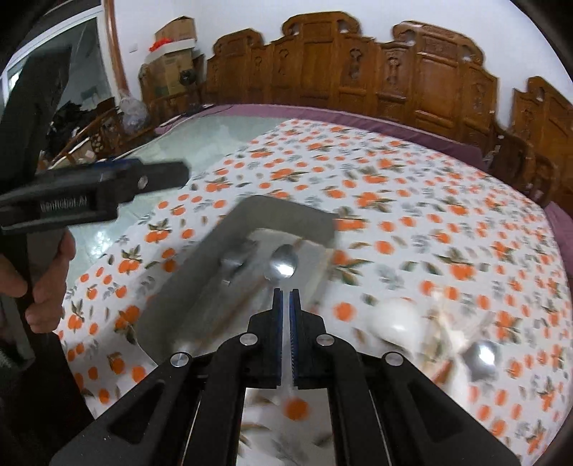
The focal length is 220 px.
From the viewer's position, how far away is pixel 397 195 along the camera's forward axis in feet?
1.07

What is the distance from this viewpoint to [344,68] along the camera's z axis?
92.7cm

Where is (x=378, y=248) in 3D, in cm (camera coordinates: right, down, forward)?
(11.5, 0.9, 25.6)

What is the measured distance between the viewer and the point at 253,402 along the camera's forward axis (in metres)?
0.15

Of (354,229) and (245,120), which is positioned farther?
(245,120)

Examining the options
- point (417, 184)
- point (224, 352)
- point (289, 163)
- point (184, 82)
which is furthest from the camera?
point (184, 82)

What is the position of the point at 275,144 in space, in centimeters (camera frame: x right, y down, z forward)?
(-2.2, -23.3, 49.2)

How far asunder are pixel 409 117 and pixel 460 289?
106.5 cm

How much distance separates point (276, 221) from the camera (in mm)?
274

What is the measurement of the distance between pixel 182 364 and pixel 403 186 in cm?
39.8

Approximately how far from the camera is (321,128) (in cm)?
54.9

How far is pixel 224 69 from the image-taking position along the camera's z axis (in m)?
1.32

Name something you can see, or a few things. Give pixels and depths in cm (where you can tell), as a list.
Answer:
- steel tray [286,214]: 25.9 cm
- orange-print tablecloth [447,229]: 26.6 cm
- metal spoon [283,265]

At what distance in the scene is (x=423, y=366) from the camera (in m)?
0.15

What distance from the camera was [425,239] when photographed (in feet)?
0.84

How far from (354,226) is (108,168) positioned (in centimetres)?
27.4

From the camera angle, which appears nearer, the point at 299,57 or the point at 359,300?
the point at 359,300

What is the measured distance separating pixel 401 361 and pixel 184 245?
29.3 cm
